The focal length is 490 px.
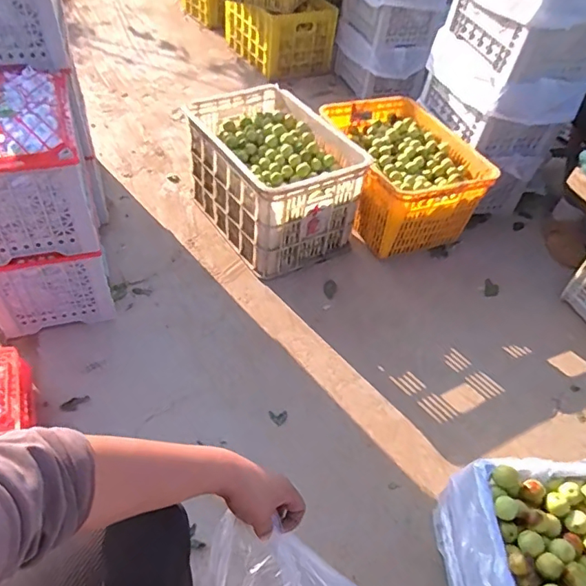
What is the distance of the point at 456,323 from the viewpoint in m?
1.323

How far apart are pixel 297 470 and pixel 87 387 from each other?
520 millimetres

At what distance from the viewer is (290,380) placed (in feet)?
3.768

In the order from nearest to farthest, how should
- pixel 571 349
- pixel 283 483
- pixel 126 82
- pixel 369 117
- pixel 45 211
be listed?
pixel 283 483, pixel 45 211, pixel 571 349, pixel 369 117, pixel 126 82

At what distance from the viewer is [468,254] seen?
4.965 ft

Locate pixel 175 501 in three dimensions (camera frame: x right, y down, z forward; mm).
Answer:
(-125, 222, 489)

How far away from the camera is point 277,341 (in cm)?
124.9

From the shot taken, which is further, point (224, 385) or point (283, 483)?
point (224, 385)

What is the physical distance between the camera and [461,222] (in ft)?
4.799

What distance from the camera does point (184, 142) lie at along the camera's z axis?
1765 millimetres

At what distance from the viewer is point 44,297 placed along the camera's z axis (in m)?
1.120

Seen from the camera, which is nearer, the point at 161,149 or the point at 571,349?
the point at 571,349

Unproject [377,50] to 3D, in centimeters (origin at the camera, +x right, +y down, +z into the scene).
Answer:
(31.2, -91.0, 198.1)

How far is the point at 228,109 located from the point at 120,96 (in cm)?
70.9

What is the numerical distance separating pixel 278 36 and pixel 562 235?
131.6 centimetres

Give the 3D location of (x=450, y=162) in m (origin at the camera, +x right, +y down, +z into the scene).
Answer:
(0.448, -0.365, 1.471)

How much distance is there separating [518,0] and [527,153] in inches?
15.51

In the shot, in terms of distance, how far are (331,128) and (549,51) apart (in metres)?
0.551

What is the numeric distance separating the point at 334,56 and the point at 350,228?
1079mm

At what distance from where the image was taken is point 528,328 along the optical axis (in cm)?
133.5

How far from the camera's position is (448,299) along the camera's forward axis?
1.372 metres

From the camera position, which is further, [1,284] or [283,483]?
[1,284]

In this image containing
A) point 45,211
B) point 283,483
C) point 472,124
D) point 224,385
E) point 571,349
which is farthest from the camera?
point 472,124
